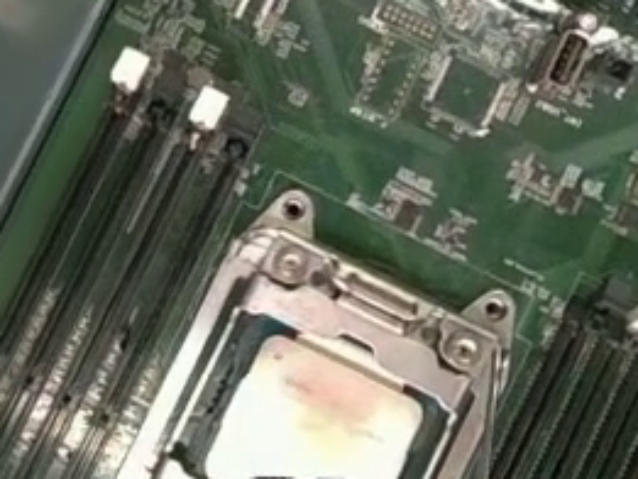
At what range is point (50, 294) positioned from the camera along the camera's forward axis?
0.775 ft

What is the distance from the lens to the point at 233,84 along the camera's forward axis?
239 mm

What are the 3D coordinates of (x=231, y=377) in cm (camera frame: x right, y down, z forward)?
(-2.2, 3.3, 23.9)

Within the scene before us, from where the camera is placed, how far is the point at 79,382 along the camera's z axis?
237mm

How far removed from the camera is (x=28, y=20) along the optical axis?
0.18 meters

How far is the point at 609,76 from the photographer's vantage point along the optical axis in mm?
243

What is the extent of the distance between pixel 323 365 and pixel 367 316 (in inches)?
0.62

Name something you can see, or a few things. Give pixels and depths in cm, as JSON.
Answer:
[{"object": "green board", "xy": [492, 116], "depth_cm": 24.5}, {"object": "lowered thin steel cpu cover", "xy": [446, 409], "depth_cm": 24.1}]

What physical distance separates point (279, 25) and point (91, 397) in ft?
0.34

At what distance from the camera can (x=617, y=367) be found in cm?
24.6

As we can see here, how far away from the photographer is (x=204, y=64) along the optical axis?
0.782ft

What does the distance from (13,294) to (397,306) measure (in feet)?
0.30

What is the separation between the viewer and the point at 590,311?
0.24 meters

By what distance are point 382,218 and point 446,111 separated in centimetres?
3.1

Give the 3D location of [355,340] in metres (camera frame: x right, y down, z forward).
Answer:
(0.008, 0.024, 0.237)
